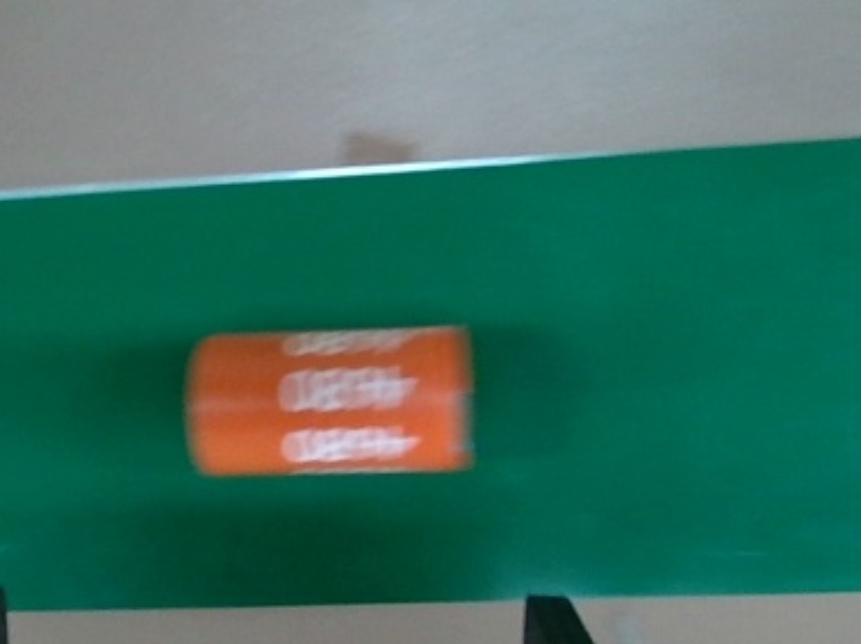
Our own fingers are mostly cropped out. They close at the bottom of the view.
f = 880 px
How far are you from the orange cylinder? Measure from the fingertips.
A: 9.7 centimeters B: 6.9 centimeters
A
